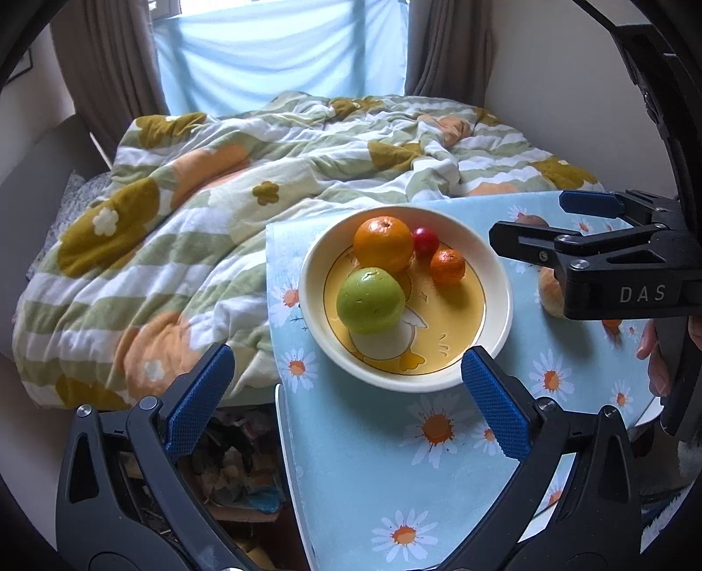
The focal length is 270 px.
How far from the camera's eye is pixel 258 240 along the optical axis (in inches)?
22.29

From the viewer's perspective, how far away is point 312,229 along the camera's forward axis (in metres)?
0.33

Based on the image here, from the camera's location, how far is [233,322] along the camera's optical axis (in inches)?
16.84

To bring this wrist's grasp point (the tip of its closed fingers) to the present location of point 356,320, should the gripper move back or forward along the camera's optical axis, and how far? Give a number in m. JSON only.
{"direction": "forward", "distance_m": 0.075}

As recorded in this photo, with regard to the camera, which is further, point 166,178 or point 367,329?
point 166,178

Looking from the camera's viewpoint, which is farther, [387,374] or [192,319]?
[192,319]

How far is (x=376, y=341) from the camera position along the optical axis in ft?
0.76

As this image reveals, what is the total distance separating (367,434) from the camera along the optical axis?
188 millimetres

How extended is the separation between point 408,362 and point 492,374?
0.14 metres

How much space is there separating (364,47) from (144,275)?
1451mm

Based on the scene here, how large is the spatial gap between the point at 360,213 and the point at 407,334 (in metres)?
0.14

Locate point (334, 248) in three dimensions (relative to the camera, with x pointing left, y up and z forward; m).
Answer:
(0.015, 0.021, 0.278)

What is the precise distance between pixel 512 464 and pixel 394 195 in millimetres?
596

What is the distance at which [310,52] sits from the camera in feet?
3.43

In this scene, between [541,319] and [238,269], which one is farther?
[238,269]

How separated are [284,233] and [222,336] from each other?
238mm

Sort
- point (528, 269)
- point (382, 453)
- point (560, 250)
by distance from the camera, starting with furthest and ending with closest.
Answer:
point (528, 269) → point (382, 453) → point (560, 250)

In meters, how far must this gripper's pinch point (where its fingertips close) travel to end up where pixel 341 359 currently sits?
0.07

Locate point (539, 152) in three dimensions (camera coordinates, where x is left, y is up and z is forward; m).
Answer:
(-0.705, 0.431, 0.751)

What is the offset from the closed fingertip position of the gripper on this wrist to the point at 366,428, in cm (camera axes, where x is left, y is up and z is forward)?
(-1.4, -9.4, 6.1)

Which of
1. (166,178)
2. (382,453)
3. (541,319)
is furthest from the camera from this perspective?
(166,178)

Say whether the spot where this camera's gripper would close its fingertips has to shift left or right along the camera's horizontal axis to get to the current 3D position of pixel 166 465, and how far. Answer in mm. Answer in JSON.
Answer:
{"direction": "left", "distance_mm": 44}

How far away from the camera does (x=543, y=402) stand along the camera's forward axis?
62mm

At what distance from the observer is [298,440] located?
183 mm

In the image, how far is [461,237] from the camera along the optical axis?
0.28 m

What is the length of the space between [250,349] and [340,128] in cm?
82.8

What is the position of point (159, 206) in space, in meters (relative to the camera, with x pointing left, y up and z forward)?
(0.482, 0.159, 0.548)
